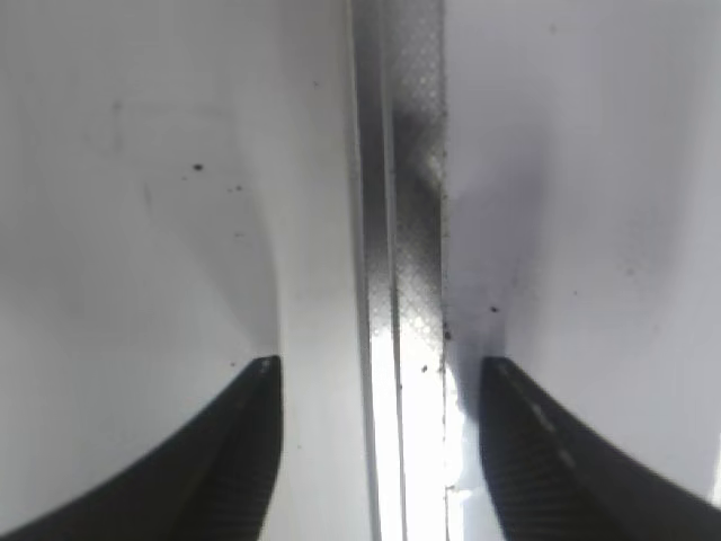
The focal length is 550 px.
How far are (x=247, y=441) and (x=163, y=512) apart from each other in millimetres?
28

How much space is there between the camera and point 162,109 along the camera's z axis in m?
0.118

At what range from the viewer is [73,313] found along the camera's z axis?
0.133 metres

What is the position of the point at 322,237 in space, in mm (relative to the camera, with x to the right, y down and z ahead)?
(-9, -3, 127)

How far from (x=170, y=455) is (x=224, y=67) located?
7.6cm

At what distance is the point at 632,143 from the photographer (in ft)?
0.390

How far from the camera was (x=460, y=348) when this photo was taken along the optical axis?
133mm

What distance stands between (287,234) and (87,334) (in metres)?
0.055

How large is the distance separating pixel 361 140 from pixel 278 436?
0.065m

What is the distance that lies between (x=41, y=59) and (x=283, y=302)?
2.83 inches

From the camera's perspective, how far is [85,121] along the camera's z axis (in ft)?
0.388

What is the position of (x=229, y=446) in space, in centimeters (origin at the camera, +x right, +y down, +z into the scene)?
(-2.0, 2.9, 8.4)

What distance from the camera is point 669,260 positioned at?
0.419 ft

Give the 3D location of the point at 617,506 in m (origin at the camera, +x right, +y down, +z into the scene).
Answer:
(0.031, 0.030, 0.067)

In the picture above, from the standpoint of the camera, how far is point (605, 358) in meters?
0.136

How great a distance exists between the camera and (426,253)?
125 millimetres

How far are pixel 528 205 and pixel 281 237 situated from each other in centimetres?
5.6

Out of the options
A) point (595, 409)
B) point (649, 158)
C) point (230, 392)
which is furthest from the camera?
point (595, 409)

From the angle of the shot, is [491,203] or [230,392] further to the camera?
[491,203]

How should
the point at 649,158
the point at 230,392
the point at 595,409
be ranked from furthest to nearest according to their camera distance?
the point at 595,409
the point at 649,158
the point at 230,392

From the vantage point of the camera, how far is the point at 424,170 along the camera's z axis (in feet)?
0.393

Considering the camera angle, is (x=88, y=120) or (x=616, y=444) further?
(x=616, y=444)

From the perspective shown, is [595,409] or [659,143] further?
[595,409]
